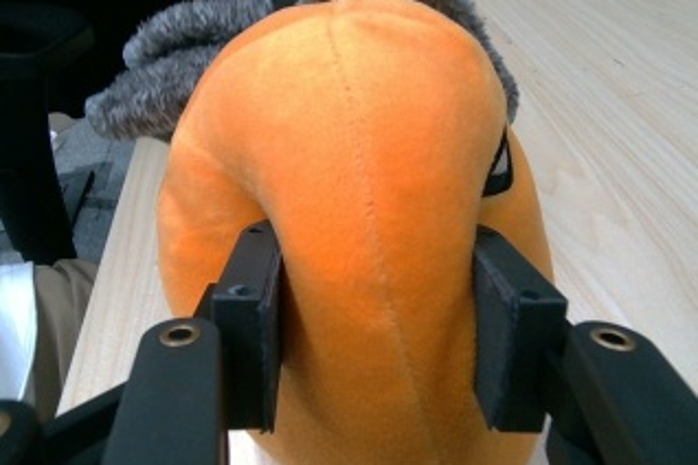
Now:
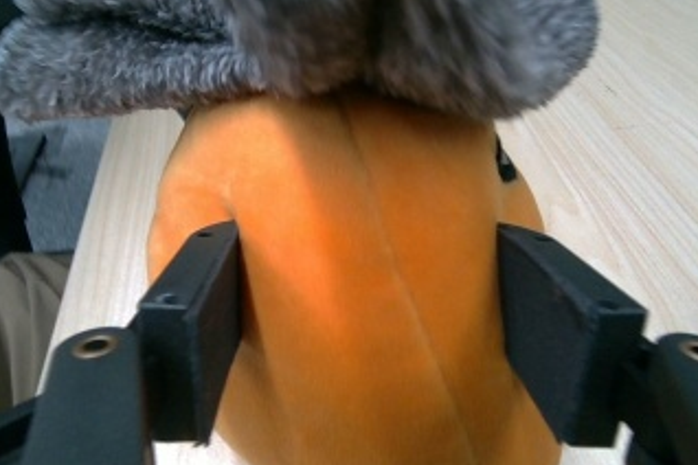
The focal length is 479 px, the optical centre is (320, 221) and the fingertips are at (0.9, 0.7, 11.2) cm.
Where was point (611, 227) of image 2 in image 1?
[617, 185]
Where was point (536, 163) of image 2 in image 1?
[541, 134]
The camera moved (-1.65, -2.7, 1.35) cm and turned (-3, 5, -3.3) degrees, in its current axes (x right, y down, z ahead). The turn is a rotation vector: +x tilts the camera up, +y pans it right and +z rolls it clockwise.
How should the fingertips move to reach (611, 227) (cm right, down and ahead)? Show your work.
In image 1: (617, 185)
Lens distortion: small
Corrected for the turn = (617, 185) rotated by (3, -5, 3.3) degrees = (565, 177)
Shift in y = 177 - 227 = -50 px
Pixels from centre = 177 - 221 = -44 px
Depth = (focal length · move down - pixels from centre · move ahead) / shift = (479 · (-2.7) - (-44) · 1.35) / (-50) = (-1293.3 - (-59.4)) / (-50) = -1233.9 / (-50) = 24.7 cm
Right of the camera ≈ 15.2 cm
Down from the camera ≈ 0.3 cm
Offset = (right, down, depth) - fingertips = (15.2, 0.3, 24.7) - (0.9, 0.7, 11.2) = (14.3, -0.4, 13.5) cm
Between the fingers? no
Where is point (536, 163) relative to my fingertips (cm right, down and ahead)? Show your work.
In image 1: (541, 134)
Lens distortion: small
Corrected for the turn = (541, 134) rotated by (3, -5, 3.3) degrees = (499, 123)
Shift in y = 123 - 163 = -40 px
Pixels from centre = 123 - 221 = -98 px
Depth = (focal length · move down - pixels from centre · move ahead) / shift = (479 · (-2.7) - (-98) · 1.35) / (-40) = (-1293.3 - (-132.3)) / (-40) = -1161 / (-40) = 29.0 cm
Right of the camera = (x - centre x) · depth / focal length = (536 - 320) · 29.0 / 479 = 13.1 cm
Down from the camera = (y - centre y) · depth / focal length = (163 - 221) · 29.0 / 479 = -3.5 cm
Offset = (right, down, depth) - fingertips = (13.1, -3.5, 29.0) - (0.9, 0.7, 11.2) = (12.2, -4.2, 17.8) cm
Between the fingers? no
